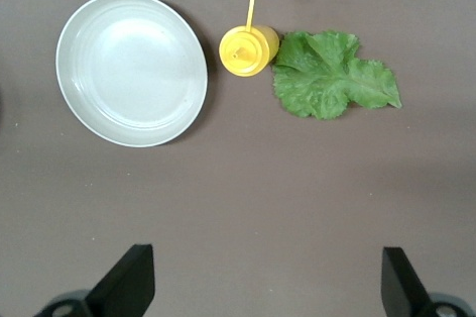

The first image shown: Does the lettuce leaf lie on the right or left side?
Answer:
right
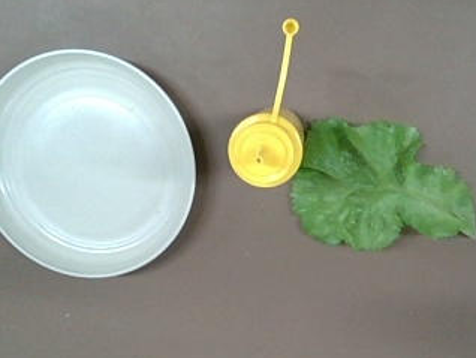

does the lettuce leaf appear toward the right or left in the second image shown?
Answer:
right
